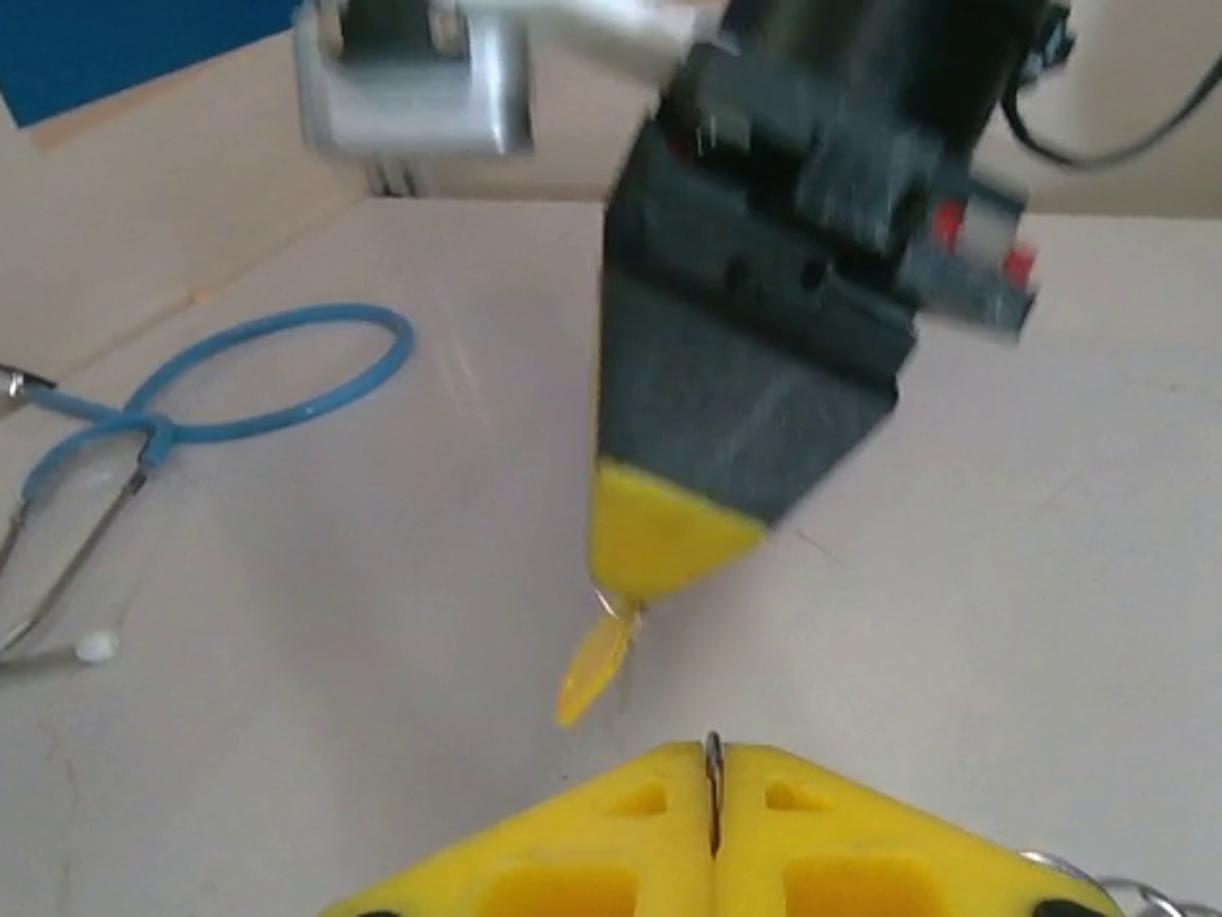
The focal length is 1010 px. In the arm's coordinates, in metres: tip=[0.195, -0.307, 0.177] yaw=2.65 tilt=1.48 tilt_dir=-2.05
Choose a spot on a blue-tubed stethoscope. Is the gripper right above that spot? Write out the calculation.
Blue-tubed stethoscope: at (1, 656)
Going straight down, the gripper lands: below the picture
Gap right in the picture ~ -0.292 m
Gap up in the picture ~ 0.218 m
Picture right, in the arm's axes = (cos(yaw), sin(yaw)) = (cos(2.65), sin(2.65)) = (-0.882, 0.472)
Picture up, in the arm's axes = (-sin(yaw), cos(yaw)) = (-0.472, -0.882)
Move = gap right * picture right + gap up * picture up = -0.292 * (-0.882, 0.472) + 0.218 * (-0.472, -0.882) = (0.155, -0.330) m
Goal = tip + move = (0.195, -0.307) + (0.155, -0.330) = (0.350, -0.637) m
Length of the move = sqrt(0.155**2 + (-0.330)**2) = 0.365 m
Lined up (within 0.02 m)? 0.365 >= 0.02, so no
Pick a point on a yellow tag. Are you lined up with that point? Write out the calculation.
Yellow tag: at (602, 656)
Going straight down, the gripper lands: below the picture
Gap right in the picture ~ -0.035 m
Gap up in the picture ~ 0.103 m
Picture right, in the arm's axes = (cos(yaw), sin(yaw)) = (cos(2.65), sin(2.65)) = (-0.882, 0.472)
Picture up, in the arm's axes = (-sin(yaw), cos(yaw)) = (-0.472, -0.882)
Move = gap right * picture right + gap up * picture up = -0.035 * (-0.882, 0.472) + 0.103 * (-0.472, -0.882) = (-0.018, -0.107) m
Goal = tip + move = (0.195, -0.307) + (-0.018, -0.107) = (0.177, -0.414) m
Length of the move = sqrt((-0.018)**2 + (-0.107)**2) = 0.109 m
Lined up (within 0.02 m)? 0.109 >= 0.02, so no
